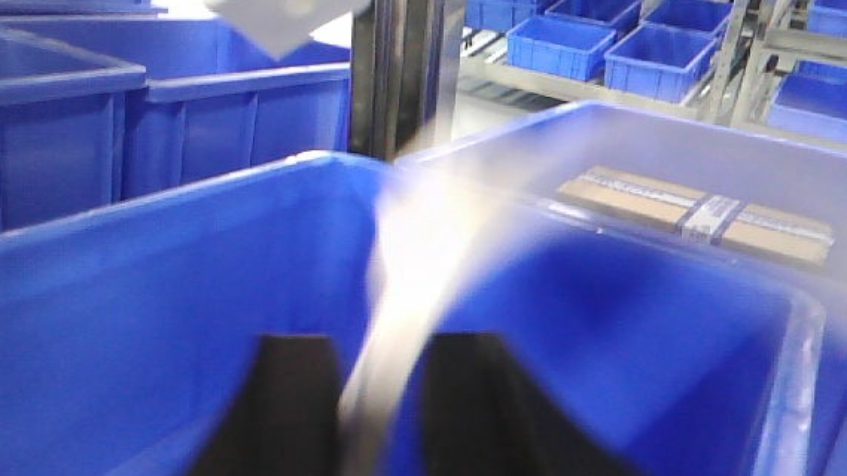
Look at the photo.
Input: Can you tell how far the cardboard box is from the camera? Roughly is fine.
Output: Approx. 756 mm.
